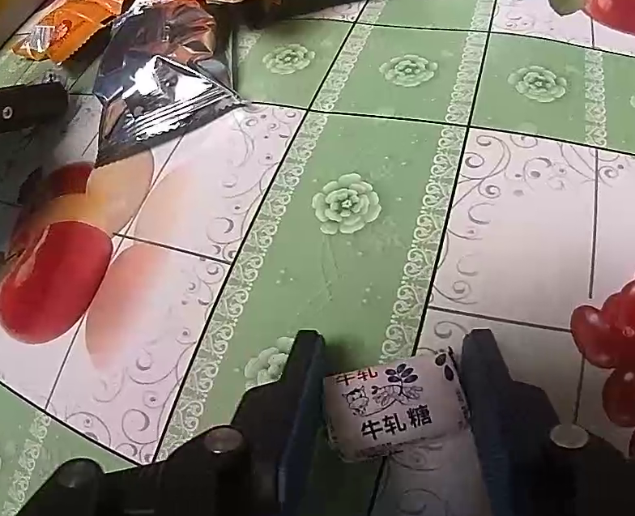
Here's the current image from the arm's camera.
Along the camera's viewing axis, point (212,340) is 5.7 in out.
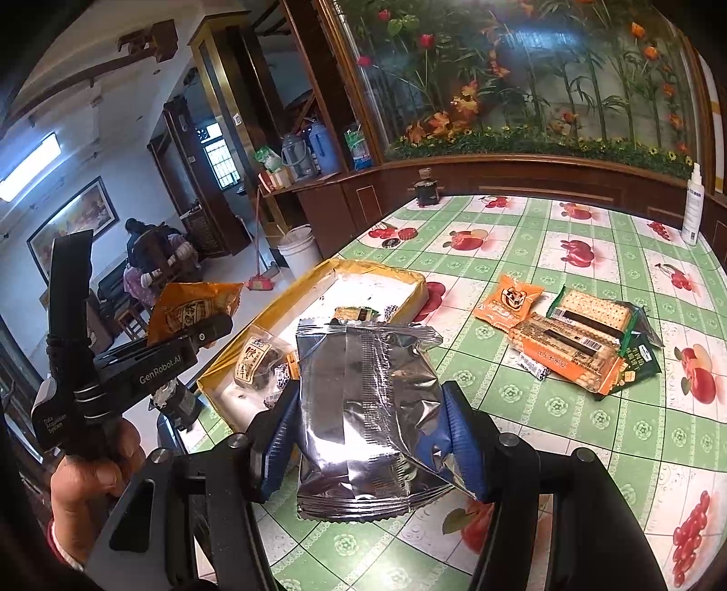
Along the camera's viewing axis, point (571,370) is 7.7 in out.
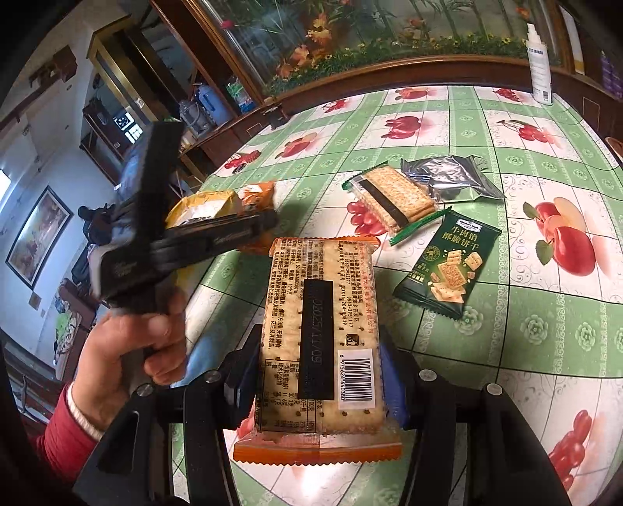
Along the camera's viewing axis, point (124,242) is 3.9 in out.
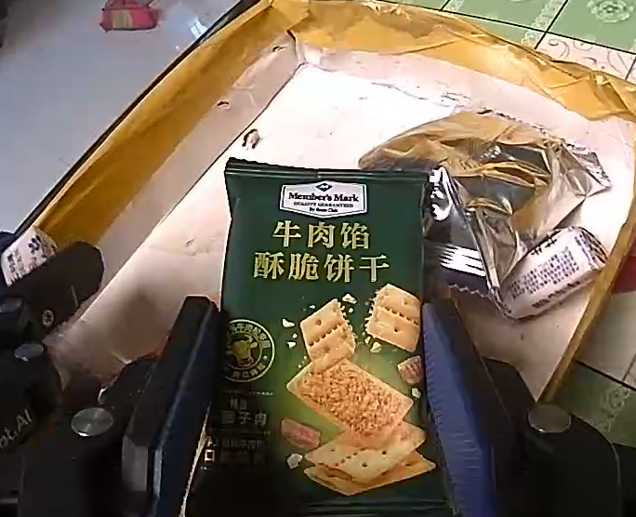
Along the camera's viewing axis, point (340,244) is 5.0 in out.
